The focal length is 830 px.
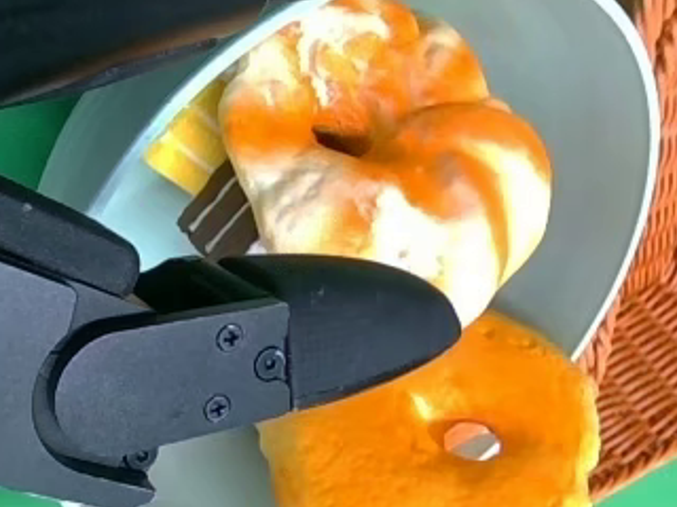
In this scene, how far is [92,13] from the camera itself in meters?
0.081

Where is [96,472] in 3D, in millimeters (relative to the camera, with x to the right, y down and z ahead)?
(-33, 30, 110)

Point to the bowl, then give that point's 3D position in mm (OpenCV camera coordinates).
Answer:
[593,72], at (77, -55, 256)

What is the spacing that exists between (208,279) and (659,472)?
2.119 ft

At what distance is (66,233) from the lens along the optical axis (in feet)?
0.340

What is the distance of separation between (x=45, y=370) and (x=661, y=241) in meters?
0.418

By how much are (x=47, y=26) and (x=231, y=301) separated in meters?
0.053

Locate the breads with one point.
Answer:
(381,136)

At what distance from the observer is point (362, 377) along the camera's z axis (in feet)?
0.450

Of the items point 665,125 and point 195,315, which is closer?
point 195,315

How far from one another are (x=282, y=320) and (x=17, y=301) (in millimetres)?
38

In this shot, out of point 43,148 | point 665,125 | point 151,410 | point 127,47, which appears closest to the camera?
point 127,47

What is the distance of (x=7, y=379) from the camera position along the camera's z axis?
9.8 cm

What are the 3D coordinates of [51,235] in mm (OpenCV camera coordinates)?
(-36, -2, 102)

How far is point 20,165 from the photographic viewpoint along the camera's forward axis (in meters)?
0.250

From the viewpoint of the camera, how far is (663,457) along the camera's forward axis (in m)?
0.427

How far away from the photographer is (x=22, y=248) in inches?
3.93

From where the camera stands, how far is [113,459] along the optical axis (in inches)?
4.47

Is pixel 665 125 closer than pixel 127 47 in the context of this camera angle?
No
